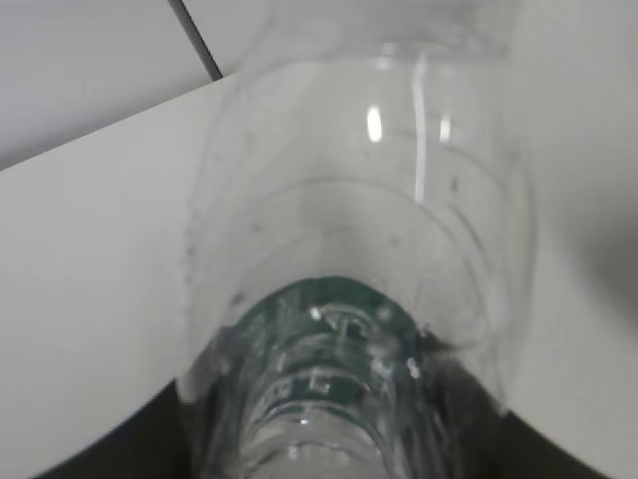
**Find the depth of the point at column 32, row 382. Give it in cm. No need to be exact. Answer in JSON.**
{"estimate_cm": 28}

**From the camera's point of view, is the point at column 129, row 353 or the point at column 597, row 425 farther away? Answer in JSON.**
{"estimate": "point at column 129, row 353"}

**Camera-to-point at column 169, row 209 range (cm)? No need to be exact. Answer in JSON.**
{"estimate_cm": 32}

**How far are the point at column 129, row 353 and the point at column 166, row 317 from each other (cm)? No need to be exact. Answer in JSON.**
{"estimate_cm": 3}

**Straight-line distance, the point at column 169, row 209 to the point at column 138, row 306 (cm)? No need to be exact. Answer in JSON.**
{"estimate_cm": 7}

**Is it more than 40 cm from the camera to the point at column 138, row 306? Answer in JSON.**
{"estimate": false}

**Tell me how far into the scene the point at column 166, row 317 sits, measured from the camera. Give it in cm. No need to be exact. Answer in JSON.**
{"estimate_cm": 28}

